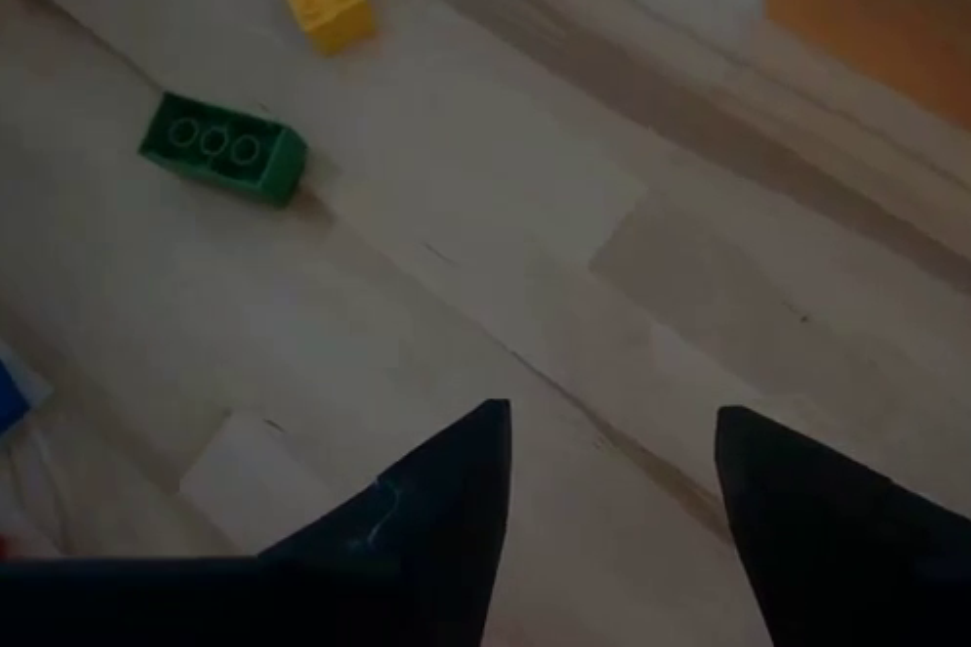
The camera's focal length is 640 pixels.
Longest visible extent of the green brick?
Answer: 0.071 metres
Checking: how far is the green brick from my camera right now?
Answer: 0.271 metres
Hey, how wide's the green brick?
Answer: 0.034 metres
